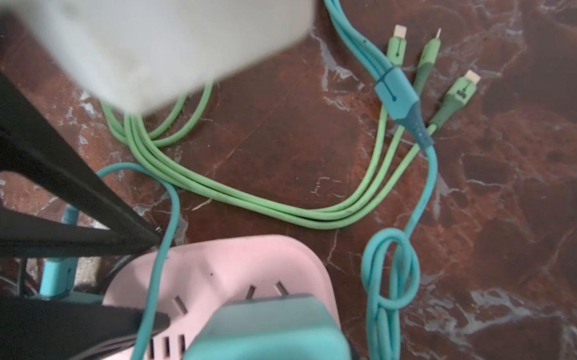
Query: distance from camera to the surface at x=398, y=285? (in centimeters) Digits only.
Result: 12.2
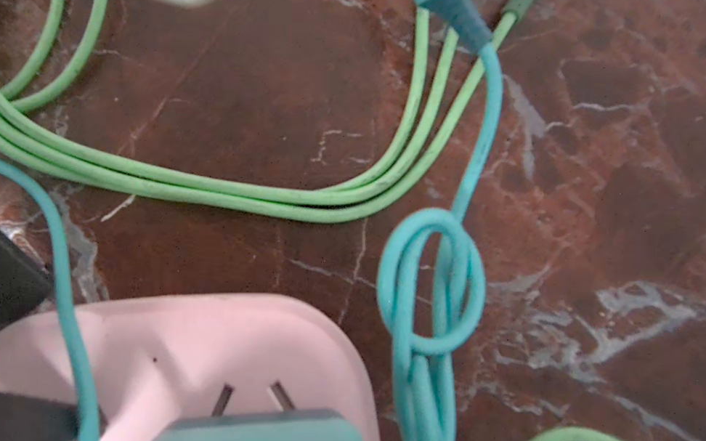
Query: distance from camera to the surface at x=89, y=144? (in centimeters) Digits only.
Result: 13.5
